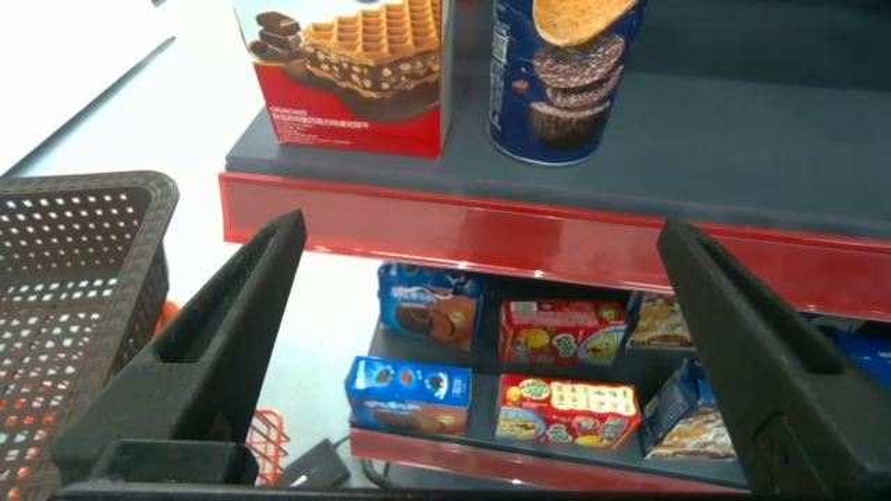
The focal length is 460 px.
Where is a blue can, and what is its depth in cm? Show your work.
Position in the image: (558, 53)
Edge pixels: (491, 80), (618, 83)
Size in the image = sqrt((618 - 491)^2 + (83 - 80)^2) = 127 px
Actual size ≈ 6.0 cm
Distance from the camera = focal length * actual size / size in the image = 460 * 6.0 / 127 = 21.7 cm
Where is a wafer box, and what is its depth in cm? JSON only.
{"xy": [351, 57], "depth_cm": 20.8}
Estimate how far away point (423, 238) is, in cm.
24.7
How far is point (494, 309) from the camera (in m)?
0.599
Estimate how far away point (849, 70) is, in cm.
32.3
